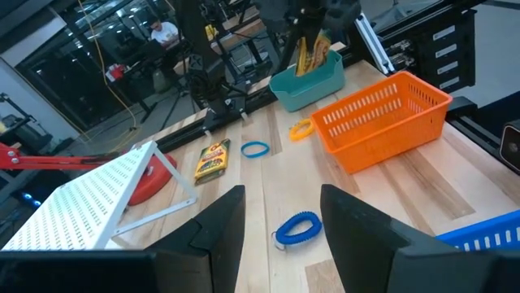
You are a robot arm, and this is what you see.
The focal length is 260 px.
| the orange basket at (379,122) distance from fingertips (inches) | 13.9 |
